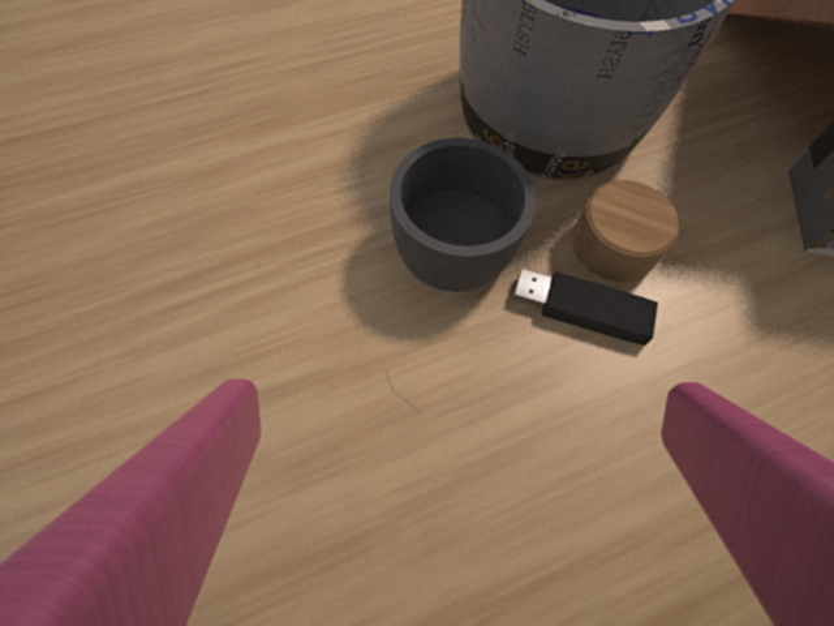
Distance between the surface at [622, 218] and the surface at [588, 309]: 3.6 centimeters
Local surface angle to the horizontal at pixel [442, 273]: 85°
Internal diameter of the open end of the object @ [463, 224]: 4.4 centimeters
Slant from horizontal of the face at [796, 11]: 89°
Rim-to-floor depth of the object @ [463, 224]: 2.4 centimeters
